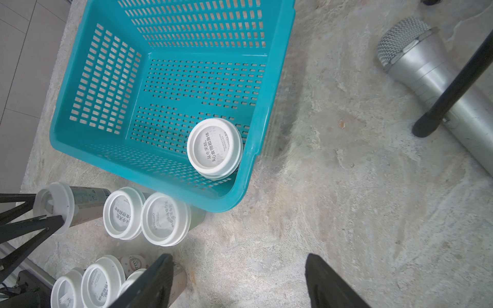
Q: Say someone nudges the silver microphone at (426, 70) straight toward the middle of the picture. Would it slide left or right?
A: Left.
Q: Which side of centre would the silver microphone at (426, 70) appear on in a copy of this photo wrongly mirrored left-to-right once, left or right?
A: Left.
